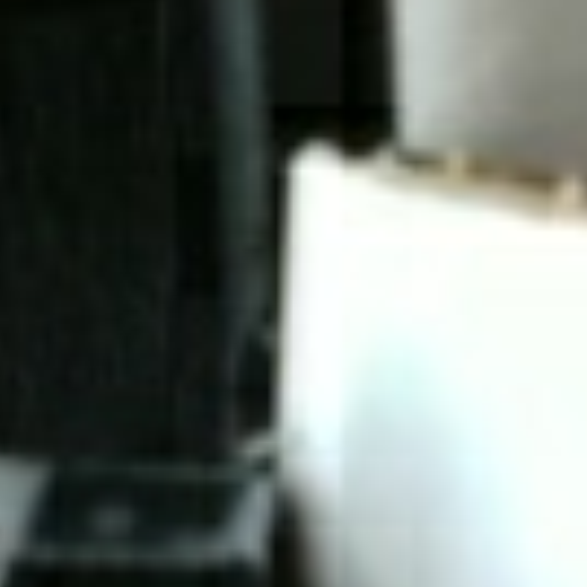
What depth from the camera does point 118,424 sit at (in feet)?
0.864

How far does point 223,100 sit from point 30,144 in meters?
0.034

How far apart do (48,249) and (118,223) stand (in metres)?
0.014

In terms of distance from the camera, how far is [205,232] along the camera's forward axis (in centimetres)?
25.5

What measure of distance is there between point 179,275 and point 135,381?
0.076ft

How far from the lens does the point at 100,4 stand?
228mm

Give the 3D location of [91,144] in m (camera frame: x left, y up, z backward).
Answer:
(0.035, 0.026, -0.236)

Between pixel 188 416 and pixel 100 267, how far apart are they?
0.134 ft

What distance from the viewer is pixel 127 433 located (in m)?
0.265

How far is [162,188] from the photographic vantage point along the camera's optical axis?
246 millimetres

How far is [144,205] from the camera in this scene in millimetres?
246

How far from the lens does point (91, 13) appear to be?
0.228 meters

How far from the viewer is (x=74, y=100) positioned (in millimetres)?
232

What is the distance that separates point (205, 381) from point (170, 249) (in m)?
0.032

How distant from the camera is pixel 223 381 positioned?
273 millimetres

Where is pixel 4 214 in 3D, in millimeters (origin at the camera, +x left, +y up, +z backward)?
(50, 13, -233)

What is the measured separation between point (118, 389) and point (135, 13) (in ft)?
0.237

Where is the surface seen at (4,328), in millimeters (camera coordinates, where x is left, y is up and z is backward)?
(52, -7, -242)
